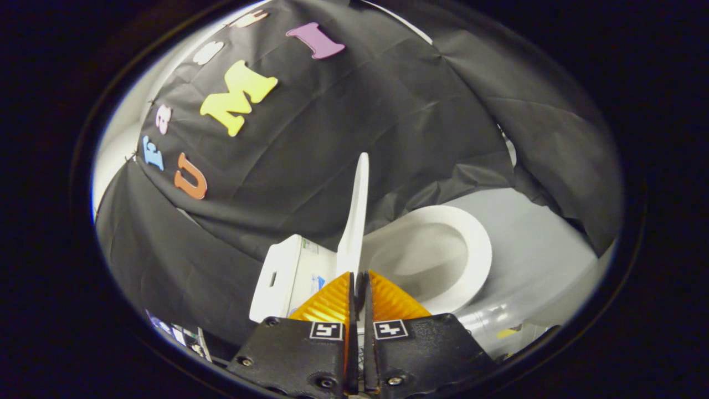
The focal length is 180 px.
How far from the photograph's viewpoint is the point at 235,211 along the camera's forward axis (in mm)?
995

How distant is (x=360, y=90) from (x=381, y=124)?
0.735 feet

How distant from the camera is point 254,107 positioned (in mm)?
618

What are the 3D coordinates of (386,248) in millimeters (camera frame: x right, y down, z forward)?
(82, 160, 516)

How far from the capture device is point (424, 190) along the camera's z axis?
1.083 metres

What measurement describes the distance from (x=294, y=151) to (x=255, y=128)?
255mm

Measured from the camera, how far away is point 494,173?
0.758 m

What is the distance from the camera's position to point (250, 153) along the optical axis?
77.8 centimetres

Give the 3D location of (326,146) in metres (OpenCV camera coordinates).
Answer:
(-0.164, -0.319, 0.836)

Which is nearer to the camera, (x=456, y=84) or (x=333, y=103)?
(x=456, y=84)

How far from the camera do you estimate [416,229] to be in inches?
18.74

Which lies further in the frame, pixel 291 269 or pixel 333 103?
pixel 333 103

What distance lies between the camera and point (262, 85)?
1.760ft

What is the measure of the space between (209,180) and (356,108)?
1.005m

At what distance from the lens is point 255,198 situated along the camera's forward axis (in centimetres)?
97.0

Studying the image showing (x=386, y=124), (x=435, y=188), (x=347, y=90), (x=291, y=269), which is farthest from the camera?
(x=435, y=188)

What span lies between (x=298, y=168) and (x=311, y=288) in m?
0.695

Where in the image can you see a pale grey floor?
[532, 244]
